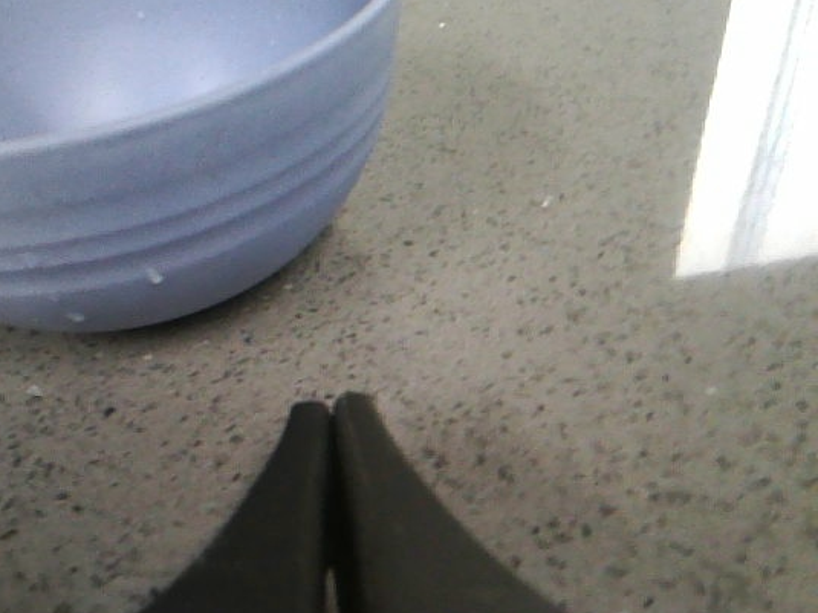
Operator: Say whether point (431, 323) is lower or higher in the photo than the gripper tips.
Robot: Point (431, 323) is higher in the photo.
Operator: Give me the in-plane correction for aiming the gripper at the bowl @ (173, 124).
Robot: 1.0 in left and 1.9 in up in the gripper frame.
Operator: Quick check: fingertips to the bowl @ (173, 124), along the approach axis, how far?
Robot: Roughly 0.7 in.
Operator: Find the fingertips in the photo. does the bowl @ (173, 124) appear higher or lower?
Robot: In the photo, the bowl @ (173, 124) appears higher than the fingertips.
